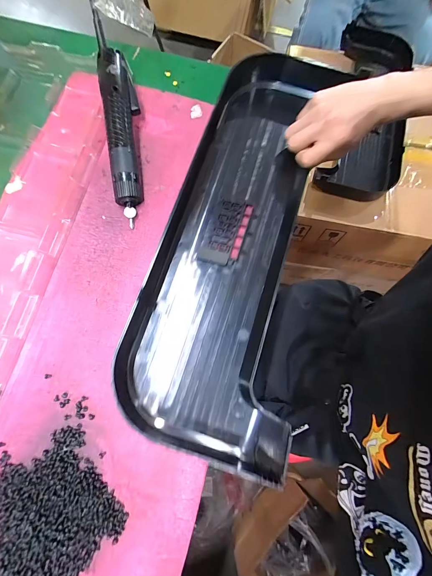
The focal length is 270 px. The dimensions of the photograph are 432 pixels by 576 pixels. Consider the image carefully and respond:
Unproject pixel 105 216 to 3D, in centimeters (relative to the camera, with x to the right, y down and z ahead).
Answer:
(-14.1, -9.2, 35.0)

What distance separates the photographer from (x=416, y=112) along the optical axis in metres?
0.33

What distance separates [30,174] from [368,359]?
1.663ft

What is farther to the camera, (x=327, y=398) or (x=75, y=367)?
(x=327, y=398)

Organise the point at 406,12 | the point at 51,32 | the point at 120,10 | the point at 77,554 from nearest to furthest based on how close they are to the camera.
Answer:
1. the point at 77,554
2. the point at 120,10
3. the point at 51,32
4. the point at 406,12

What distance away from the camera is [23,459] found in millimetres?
278

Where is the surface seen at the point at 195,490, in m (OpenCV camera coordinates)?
(-0.021, 0.205, 0.276)

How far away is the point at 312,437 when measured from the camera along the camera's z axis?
1.404 feet

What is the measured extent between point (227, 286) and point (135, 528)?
0.854 feet

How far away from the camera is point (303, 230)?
670 mm

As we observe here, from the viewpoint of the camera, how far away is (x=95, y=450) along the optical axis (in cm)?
28.2

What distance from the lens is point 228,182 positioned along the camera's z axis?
0.35 metres

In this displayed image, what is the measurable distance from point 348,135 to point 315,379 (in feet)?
1.11

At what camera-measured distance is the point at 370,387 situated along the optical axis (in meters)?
0.33

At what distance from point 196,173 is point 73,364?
267 millimetres

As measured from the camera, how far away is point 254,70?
1.196 ft

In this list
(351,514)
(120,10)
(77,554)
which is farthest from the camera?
(120,10)

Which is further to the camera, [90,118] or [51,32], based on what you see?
[51,32]

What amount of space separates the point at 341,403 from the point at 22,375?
380 mm

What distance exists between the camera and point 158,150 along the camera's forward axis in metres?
0.37

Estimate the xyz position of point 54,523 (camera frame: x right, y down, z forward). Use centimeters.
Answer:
(-15.2, 22.1, 25.5)

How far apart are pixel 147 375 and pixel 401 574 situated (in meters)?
0.26

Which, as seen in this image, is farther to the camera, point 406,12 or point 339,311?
point 406,12
